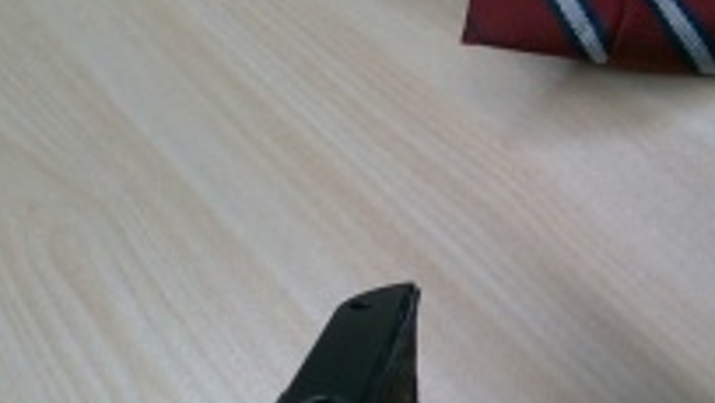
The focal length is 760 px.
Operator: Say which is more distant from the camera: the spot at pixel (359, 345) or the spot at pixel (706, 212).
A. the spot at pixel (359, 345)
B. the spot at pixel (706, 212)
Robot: B
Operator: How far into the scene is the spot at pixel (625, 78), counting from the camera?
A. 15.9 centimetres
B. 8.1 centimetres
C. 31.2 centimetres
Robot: A
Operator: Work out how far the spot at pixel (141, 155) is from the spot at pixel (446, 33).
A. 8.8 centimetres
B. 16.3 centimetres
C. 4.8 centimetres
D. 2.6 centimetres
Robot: A
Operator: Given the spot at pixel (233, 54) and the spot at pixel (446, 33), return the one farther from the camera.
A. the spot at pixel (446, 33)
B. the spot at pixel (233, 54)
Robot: B
